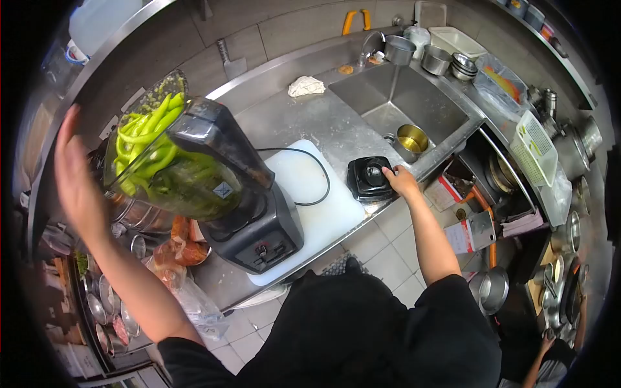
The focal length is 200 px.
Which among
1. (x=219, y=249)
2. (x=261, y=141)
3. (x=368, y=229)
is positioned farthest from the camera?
(x=368, y=229)

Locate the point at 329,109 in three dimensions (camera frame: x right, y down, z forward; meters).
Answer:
(0.044, -0.354, 0.754)

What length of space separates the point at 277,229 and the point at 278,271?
197 millimetres

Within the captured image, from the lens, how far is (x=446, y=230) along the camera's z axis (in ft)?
4.271

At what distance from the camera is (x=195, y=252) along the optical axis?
46.8cm

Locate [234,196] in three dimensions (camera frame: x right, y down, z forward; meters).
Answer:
(-0.134, 0.000, 0.300)

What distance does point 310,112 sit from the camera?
0.760 m

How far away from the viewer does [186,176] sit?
0.188 m

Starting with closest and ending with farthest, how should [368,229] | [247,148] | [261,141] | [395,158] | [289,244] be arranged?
[247,148] < [289,244] < [395,158] < [261,141] < [368,229]

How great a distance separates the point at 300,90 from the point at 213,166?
2.290 ft

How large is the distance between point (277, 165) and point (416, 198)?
43.1cm

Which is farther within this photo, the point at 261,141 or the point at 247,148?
the point at 261,141

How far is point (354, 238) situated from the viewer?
1.369 m

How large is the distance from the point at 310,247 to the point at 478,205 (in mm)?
1736

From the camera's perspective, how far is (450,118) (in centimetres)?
87.3

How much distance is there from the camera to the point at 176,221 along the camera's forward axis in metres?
0.458

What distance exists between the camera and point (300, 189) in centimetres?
59.4

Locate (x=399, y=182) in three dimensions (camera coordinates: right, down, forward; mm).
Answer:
(213, -36, 489)

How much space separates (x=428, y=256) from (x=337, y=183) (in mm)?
339

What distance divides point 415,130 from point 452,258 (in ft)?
2.799

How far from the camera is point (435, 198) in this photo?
1.326 m

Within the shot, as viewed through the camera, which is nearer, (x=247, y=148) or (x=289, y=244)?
(x=247, y=148)

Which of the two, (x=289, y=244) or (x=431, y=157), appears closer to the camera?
(x=289, y=244)
